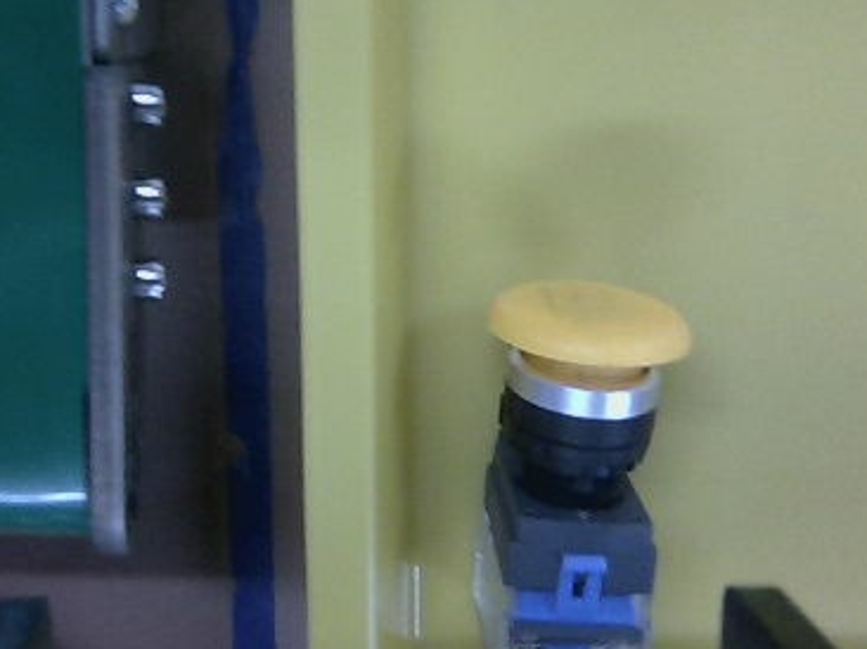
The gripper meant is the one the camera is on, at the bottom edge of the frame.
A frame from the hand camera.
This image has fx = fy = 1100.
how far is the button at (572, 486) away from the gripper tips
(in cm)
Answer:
Around 6.7cm to the button at (572, 486).
